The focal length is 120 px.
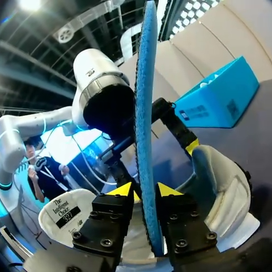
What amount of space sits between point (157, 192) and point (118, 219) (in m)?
0.045

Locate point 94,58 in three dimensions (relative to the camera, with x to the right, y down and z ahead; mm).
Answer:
(-97, -173, 216)

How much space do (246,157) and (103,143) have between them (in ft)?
6.604

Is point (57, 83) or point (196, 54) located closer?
point (196, 54)

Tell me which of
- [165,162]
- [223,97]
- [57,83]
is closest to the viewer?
[223,97]

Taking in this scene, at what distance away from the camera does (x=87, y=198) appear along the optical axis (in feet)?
0.374

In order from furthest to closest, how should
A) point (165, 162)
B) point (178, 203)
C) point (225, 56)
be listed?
point (225, 56) > point (165, 162) > point (178, 203)

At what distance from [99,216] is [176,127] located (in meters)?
0.136

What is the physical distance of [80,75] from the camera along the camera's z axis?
213 mm

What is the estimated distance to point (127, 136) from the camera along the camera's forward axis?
178mm

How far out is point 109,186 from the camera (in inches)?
26.61

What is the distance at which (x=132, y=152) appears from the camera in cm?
202.1

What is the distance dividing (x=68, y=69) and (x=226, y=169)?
5362 mm

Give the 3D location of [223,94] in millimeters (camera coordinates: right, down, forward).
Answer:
(238, -118, 247)

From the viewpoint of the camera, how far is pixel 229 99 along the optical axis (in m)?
0.248

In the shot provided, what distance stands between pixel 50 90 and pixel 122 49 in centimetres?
348.4

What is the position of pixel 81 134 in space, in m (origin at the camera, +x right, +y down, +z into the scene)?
(-0.852, -0.026, 1.721)

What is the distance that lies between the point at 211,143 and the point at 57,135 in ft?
6.346

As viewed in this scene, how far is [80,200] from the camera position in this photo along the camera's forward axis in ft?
0.359

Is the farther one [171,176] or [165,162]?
[165,162]

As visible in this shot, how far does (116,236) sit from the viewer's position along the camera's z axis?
0.048 metres

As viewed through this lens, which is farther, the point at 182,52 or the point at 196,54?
the point at 182,52

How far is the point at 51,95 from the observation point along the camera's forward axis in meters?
3.938
